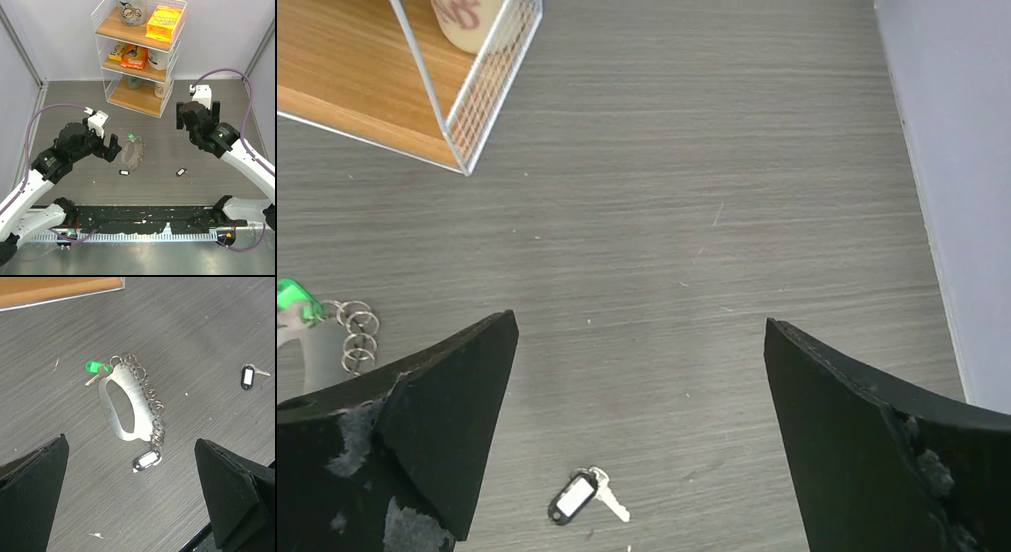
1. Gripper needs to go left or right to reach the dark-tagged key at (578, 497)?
left
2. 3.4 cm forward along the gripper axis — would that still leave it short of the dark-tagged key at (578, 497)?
No.
